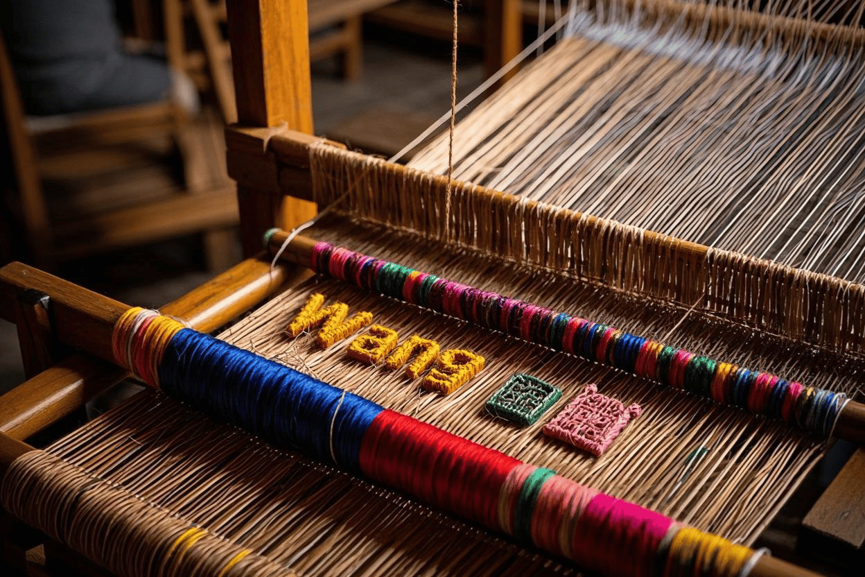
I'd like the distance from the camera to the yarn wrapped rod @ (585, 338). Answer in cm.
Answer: 139.3 centimeters
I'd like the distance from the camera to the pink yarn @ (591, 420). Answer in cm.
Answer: 130.7 centimeters
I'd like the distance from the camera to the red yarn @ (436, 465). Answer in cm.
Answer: 123.0 centimeters
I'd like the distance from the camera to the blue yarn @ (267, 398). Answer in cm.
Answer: 130.3 centimeters
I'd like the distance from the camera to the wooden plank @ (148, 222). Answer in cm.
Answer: 282.2 centimeters
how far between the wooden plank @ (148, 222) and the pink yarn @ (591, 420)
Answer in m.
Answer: 1.686 meters
